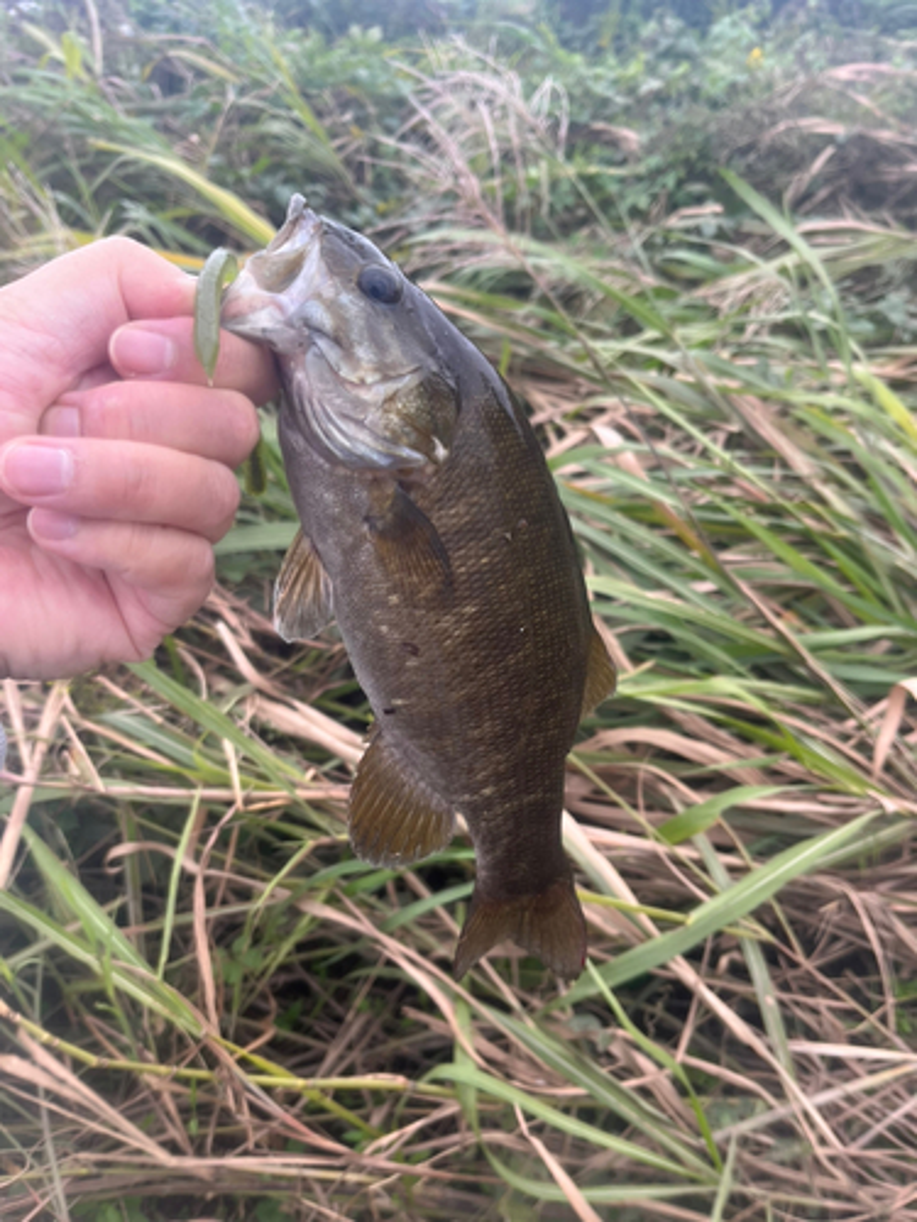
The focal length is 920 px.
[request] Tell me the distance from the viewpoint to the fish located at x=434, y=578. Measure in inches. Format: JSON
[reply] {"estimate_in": 10.5}
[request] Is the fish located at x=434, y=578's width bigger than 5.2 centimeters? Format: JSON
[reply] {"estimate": true}
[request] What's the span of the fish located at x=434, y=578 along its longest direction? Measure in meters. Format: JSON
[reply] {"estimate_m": 0.240}
